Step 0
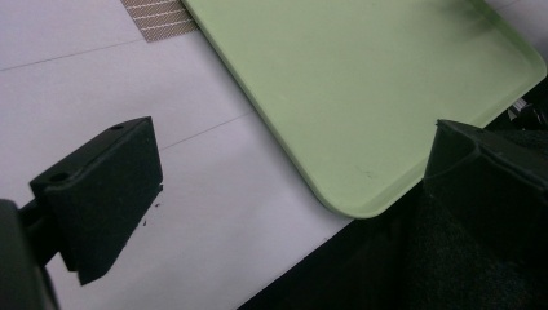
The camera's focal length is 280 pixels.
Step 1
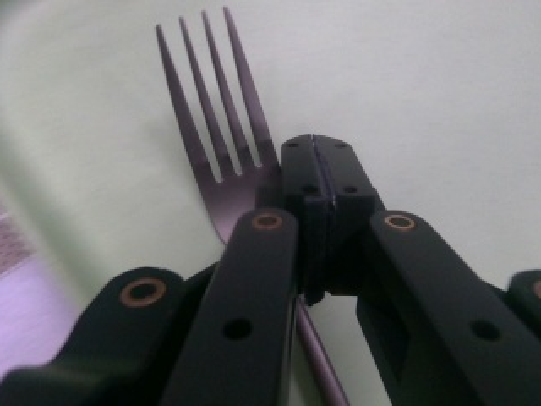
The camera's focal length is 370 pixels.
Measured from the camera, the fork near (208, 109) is 4.1 inches away.
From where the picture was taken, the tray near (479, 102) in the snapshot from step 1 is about 4.7 inches away.
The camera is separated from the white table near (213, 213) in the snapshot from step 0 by 6.9 inches.
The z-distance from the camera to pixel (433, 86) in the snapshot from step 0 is 11.2 inches.
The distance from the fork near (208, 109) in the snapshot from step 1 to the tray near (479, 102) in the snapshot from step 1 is 3.5 inches.
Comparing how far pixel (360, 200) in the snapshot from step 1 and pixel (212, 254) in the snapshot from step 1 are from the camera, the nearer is pixel (360, 200) in the snapshot from step 1.
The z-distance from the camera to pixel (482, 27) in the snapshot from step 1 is 4.8 inches.
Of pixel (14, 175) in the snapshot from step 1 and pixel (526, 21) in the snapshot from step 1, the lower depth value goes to pixel (14, 175) in the snapshot from step 1.
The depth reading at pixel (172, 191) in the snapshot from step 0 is 6.8 inches.
